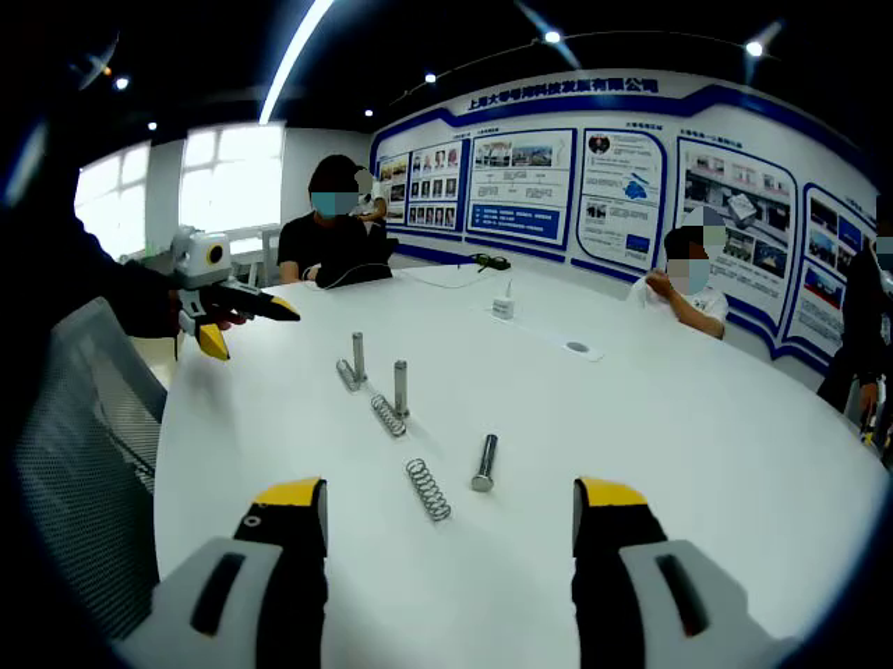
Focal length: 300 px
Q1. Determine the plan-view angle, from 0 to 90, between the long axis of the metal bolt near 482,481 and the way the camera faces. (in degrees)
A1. 16 deg

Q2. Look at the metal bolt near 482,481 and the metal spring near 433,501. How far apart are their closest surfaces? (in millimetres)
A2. 25mm

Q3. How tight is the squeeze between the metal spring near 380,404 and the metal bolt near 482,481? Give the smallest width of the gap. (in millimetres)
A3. 72mm

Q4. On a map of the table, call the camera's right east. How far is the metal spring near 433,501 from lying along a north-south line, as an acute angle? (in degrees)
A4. 27 deg

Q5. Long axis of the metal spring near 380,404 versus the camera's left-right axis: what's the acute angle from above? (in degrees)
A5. 55 deg

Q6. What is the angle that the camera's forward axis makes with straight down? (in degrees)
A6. 67 deg

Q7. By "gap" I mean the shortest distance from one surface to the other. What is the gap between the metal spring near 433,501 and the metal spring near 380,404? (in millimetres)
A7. 39mm

